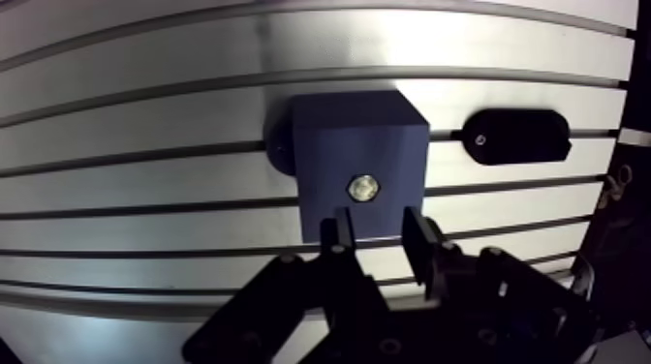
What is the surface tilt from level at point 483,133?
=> 13 degrees
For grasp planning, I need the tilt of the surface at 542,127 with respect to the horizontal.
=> 60 degrees
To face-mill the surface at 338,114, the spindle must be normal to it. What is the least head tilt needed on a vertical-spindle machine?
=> 89 degrees
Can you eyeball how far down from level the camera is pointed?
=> 60 degrees
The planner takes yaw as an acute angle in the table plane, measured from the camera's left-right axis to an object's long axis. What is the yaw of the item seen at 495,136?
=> 10 degrees
